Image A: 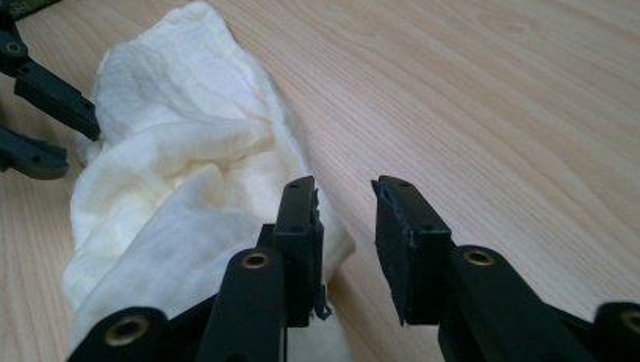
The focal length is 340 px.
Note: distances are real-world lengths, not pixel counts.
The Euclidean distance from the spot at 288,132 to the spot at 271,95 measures 29 mm.
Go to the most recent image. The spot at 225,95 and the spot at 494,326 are 183 mm apart.
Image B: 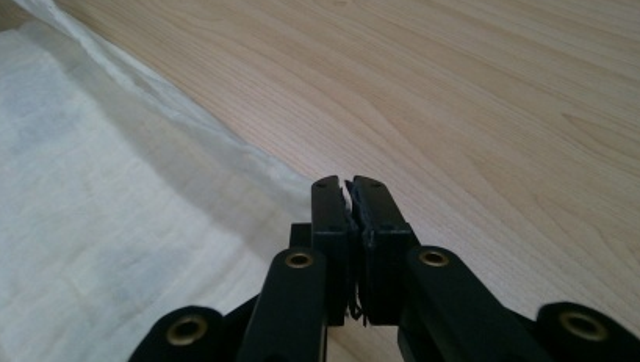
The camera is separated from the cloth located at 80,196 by 169 mm.
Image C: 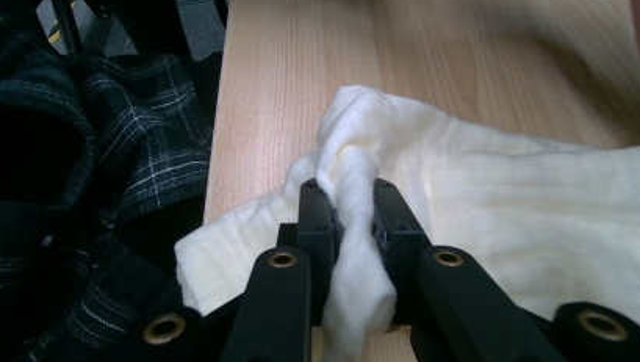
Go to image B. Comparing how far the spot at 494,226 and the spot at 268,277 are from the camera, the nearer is the spot at 268,277.
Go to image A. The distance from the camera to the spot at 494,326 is 51 mm.
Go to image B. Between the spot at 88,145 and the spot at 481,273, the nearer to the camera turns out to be the spot at 481,273.
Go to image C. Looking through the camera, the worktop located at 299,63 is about 176 mm away.
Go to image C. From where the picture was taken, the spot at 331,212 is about 84 mm away.
